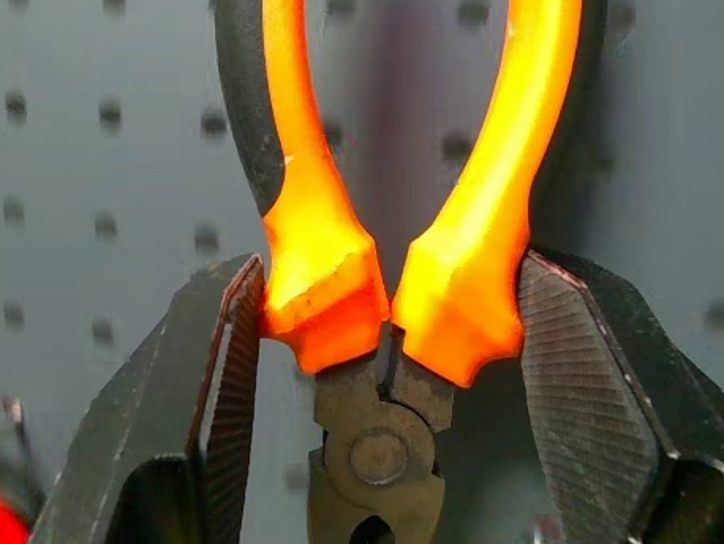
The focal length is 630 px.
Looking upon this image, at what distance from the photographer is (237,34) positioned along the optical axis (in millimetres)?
78

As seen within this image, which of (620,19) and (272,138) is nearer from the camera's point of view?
(272,138)

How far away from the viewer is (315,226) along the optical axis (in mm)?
85

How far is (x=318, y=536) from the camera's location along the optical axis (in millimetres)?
99

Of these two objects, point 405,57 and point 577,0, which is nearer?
point 577,0

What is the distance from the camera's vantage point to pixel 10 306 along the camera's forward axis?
0.15m

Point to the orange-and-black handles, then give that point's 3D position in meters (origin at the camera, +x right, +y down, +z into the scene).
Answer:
[299, 92], at (-0.008, -0.024, 0.080)

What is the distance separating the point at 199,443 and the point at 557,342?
0.153ft

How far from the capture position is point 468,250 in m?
0.09

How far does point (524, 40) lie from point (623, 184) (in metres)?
0.05

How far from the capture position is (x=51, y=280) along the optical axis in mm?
149

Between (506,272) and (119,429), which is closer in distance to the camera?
(119,429)

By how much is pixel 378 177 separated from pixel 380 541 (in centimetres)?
6.8

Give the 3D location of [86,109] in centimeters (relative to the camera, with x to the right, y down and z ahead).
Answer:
(-6.4, -3.8, 13.8)

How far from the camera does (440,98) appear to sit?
124 mm

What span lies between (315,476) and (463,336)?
0.106ft

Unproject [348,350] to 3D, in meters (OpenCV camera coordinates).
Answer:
(-0.002, 0.011, 0.092)

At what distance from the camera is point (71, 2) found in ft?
0.44
